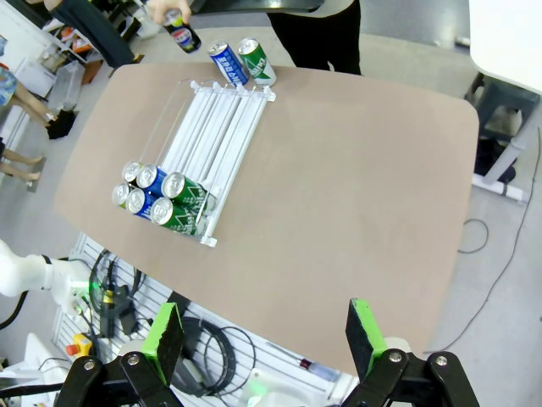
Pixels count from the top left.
From the look of it, the spot at pixel [132, 158] is 80.6 cm from the camera.
The distance between the lens and the spot at pixel [296, 231] is 59.5 cm.
The range from the camera to the spot at pixel [279, 125] is 67.1 cm.
The Euclidean distance from the spot at pixel [296, 231] to the spot at pixel [397, 90] measures 37.7 cm.
Of the pair the spot at pixel [151, 211] and the spot at pixel [104, 100], the one farther out is the spot at pixel [104, 100].
Looking through the camera, the spot at pixel [397, 90] is about 60.0 cm away.
The segment joining the spot at pixel [380, 36] and the spot at pixel [132, 158] has a length of 169.3 cm.
